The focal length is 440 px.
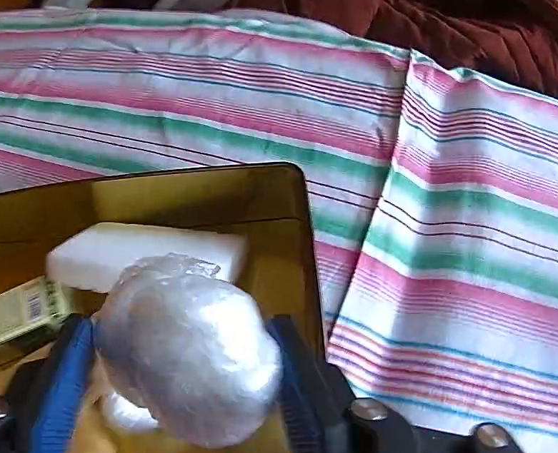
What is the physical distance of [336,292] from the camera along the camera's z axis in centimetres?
23.0

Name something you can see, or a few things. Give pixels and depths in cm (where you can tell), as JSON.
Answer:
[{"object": "plastic-wrapped ball", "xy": [188, 359], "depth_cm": 9.0}, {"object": "dark red cloth", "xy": [546, 23]}, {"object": "striped cloth", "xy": [510, 209], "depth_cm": 24.9}]

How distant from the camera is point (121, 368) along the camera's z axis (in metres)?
0.10

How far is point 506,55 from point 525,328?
26.7cm

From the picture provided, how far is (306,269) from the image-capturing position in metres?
0.20

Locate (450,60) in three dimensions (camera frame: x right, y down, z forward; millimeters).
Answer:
(166, -147, 365)

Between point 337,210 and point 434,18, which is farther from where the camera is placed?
point 434,18

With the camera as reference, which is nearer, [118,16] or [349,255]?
[349,255]

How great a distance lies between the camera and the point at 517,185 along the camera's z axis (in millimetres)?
258

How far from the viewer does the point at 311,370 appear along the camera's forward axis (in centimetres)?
9.2

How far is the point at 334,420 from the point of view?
0.255 ft

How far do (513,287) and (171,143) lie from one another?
9.56 inches

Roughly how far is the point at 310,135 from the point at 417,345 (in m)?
0.15

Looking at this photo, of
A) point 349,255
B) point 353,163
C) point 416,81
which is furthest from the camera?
point 416,81

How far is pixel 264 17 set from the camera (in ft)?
1.31

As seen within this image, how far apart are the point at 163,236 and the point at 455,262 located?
16.2 cm

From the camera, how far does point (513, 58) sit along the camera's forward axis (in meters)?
0.35

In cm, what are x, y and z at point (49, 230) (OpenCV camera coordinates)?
(-14.6, 0.3, 25.3)
